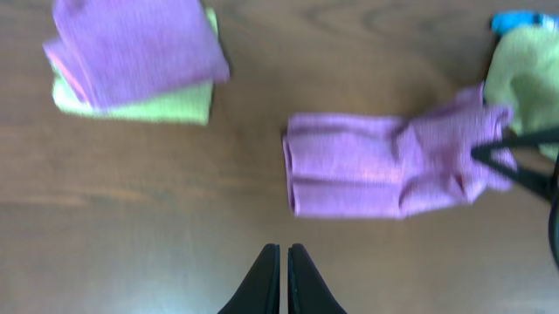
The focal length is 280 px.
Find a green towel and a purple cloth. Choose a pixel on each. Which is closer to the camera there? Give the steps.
Green towel: at (522, 75), depth ≈ 43.1 cm
Purple cloth: at (387, 167), depth ≈ 33.1 cm
Compare the depths: 33.1 < 43.1
Closer to the camera: purple cloth
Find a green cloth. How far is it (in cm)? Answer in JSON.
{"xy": [181, 105], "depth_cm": 31.0}
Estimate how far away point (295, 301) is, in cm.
6.4
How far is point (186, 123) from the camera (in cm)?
32.9
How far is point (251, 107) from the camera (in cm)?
35.2
